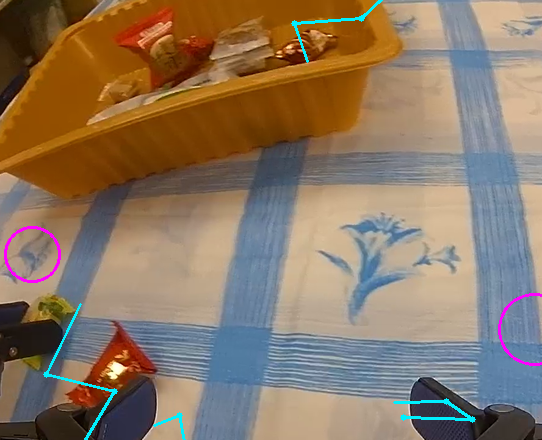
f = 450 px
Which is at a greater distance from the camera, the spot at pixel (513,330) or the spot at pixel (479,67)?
spot at pixel (479,67)
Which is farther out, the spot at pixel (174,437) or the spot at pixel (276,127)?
spot at pixel (276,127)
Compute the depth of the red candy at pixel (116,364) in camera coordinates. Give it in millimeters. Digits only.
196
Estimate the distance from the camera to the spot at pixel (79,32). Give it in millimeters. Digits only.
387
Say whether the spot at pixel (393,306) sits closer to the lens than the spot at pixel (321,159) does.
Yes.
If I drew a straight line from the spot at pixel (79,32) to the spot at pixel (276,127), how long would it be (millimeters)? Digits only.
258
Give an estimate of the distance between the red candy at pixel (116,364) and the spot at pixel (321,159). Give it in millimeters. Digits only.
158
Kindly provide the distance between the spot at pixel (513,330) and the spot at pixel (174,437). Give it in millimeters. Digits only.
157
